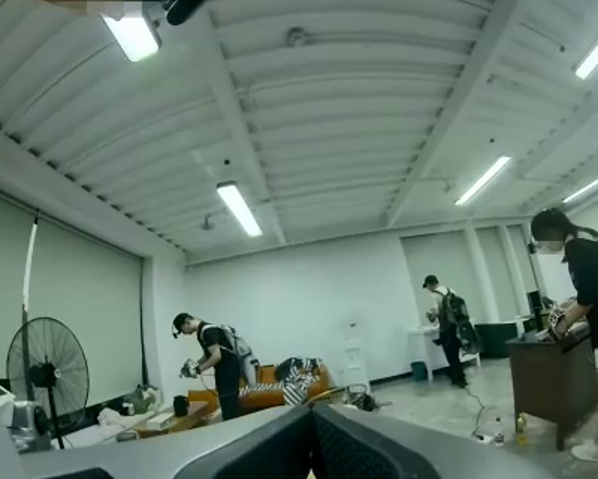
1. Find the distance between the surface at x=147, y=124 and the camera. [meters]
1.704 m.
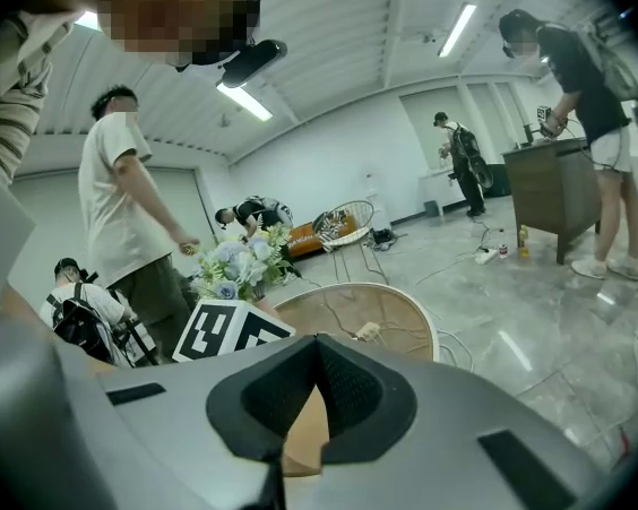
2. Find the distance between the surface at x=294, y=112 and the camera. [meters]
2.821 m.
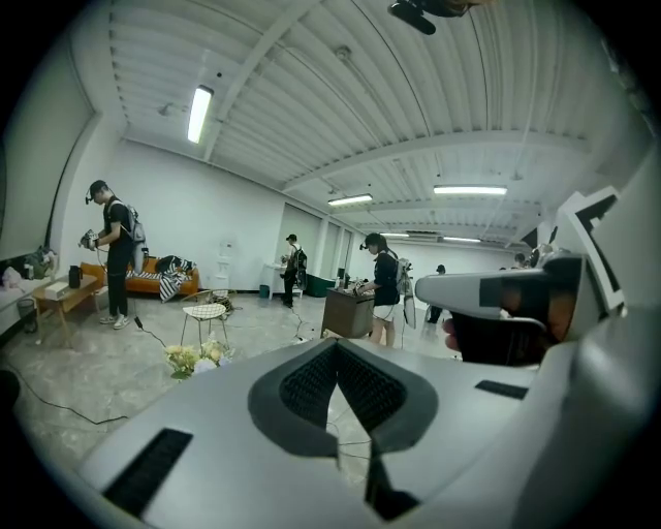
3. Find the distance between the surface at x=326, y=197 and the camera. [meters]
4.230 m.
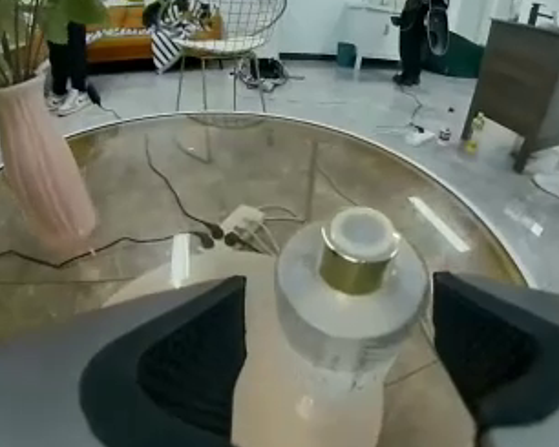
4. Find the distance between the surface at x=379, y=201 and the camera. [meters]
0.361 m.
